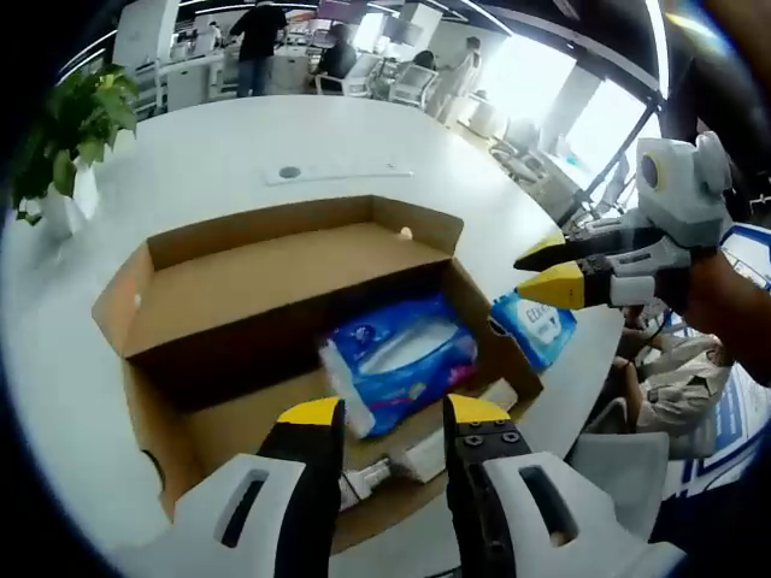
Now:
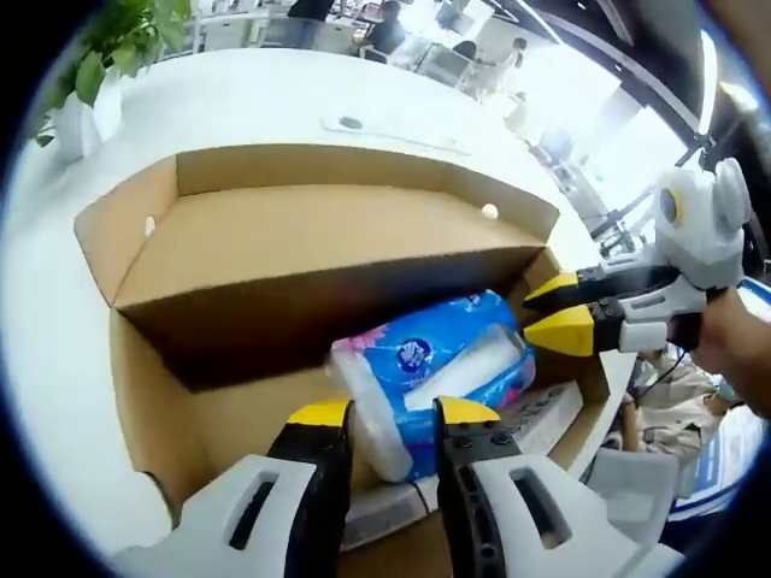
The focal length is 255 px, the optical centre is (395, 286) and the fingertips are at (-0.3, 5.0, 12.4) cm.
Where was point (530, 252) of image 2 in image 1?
[442, 264]
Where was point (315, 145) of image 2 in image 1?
[256, 209]
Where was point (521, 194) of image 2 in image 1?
[432, 214]
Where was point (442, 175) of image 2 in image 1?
[367, 208]
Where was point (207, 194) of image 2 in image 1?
[177, 265]
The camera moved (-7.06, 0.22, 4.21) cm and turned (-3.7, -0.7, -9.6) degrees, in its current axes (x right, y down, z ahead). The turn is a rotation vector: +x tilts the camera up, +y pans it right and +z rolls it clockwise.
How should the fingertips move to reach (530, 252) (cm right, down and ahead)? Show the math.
Same point in image 1: (442, 264)
Lens distortion: too large to triangulate
Estimated depth ≈ 19.0 cm
Right of the camera ≈ 11.3 cm
Down from the camera ≈ -2.9 cm
From the fingertips = (right, down, depth) − fingertips = (11.3, -2.9, 19.0) − (-0.3, 5.0, 12.4) = (11.6, -7.9, 6.6) cm
Would the fingertips close on that exact spot? no
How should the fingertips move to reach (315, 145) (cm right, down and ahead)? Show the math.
Same point in image 1: (256, 209)
Lens distortion: too large to triangulate
Estimated depth ≈ 19.5 cm
Right of the camera ≈ -7.2 cm
Down from the camera ≈ -12.7 cm
From the fingertips = (right, down, depth) − fingertips = (-7.2, -12.7, 19.5) − (-0.3, 5.0, 12.4) = (-6.9, -17.7, 7.1) cm
Would the fingertips close on that exact spot? no
